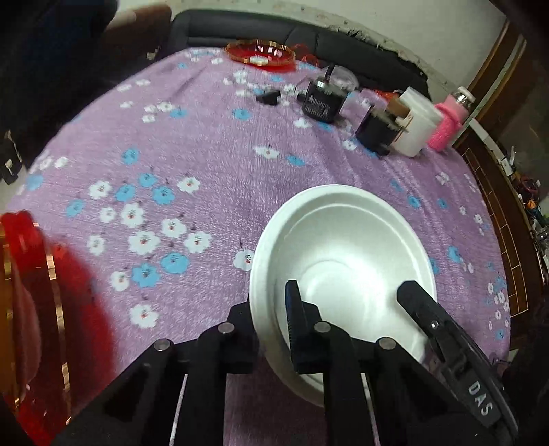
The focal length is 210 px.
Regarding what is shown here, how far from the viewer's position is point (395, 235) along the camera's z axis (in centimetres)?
13.3

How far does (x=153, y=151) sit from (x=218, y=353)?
0.209 metres

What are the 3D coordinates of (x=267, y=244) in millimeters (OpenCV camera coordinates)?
(-3, 6, 102)

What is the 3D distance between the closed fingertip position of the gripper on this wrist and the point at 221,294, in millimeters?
41

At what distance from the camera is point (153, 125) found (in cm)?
20.5

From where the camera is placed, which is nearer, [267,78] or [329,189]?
[329,189]

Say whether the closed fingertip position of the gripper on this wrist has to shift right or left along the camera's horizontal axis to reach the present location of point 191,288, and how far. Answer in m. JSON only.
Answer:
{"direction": "left", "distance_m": 0.059}

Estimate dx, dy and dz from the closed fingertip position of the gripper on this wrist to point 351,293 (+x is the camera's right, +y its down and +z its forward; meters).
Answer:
(0.057, 0.010, 0.011)

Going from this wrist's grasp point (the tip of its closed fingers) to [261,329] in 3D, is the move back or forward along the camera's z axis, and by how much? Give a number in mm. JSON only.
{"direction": "back", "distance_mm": 46}

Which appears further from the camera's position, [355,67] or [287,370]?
[355,67]

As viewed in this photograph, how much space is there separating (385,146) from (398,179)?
0.053m

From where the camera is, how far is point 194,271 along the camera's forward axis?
14.5 centimetres

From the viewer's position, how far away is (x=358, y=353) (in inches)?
2.61

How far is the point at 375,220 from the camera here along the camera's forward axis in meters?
0.135

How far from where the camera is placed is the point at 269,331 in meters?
0.085

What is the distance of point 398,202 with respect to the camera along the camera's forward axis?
0.760ft

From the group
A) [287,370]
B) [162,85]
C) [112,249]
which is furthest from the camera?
[162,85]

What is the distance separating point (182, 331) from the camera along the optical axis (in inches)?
4.84

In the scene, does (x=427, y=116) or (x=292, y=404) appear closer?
(x=292, y=404)

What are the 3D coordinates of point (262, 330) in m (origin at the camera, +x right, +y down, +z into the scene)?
(-0.005, 0.043, 0.084)

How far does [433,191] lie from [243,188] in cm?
30.8

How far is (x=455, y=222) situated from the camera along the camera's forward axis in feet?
0.847

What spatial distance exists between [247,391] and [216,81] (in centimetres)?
41.5

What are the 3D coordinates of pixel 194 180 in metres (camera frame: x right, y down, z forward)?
(-0.073, -0.046, 0.181)

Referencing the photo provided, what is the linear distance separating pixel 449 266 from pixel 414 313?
6.58 inches

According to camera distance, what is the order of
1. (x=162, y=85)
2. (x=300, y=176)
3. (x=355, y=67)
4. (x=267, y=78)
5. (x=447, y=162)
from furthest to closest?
(x=355, y=67) > (x=447, y=162) > (x=267, y=78) > (x=162, y=85) > (x=300, y=176)

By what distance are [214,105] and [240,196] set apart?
0.167 meters
